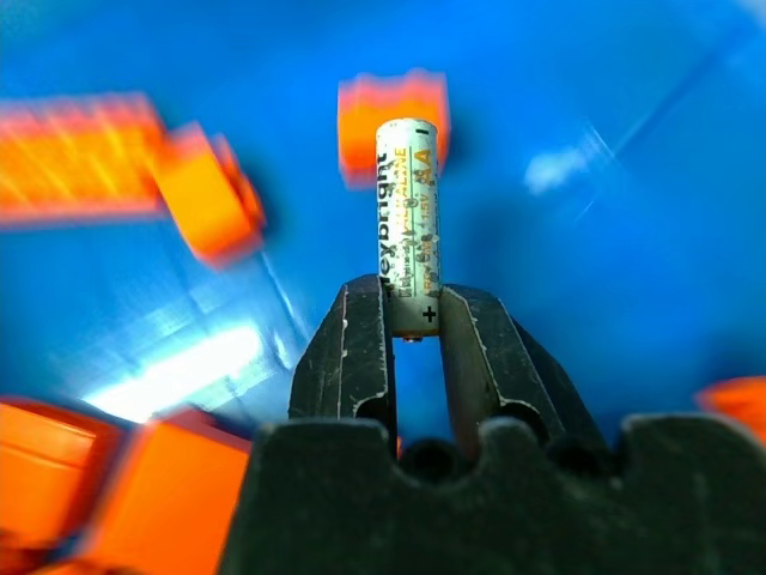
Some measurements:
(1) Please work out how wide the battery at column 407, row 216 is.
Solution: around 0.014 m
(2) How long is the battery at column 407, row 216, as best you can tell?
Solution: around 0.052 m
